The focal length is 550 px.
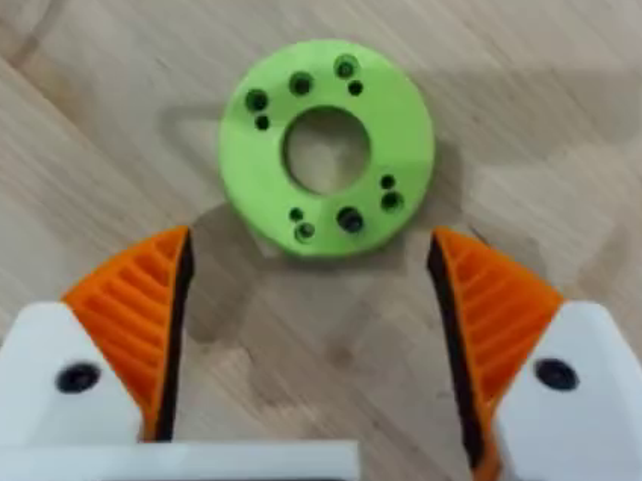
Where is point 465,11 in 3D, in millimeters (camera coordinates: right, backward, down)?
(61, -234, -97)

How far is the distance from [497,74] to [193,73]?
13.1cm

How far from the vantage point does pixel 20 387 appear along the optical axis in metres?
0.142

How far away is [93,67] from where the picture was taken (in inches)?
9.43

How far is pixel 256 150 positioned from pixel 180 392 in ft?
0.407

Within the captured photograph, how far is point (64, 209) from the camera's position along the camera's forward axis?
25.0 centimetres

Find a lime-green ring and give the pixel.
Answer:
[327, 147]

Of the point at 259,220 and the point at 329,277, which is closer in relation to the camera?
the point at 259,220

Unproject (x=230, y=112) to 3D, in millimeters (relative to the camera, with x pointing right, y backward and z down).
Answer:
(-37, -223, -52)

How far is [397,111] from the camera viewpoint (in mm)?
222

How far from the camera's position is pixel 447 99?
240mm

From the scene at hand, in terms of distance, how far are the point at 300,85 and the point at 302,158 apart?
0.032 meters

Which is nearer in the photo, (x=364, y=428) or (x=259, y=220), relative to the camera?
(x=259, y=220)

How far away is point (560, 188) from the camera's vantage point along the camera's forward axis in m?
0.245

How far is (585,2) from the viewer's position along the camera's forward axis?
23.3cm

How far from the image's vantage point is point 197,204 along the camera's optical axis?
0.817ft

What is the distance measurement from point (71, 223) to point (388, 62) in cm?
15.7
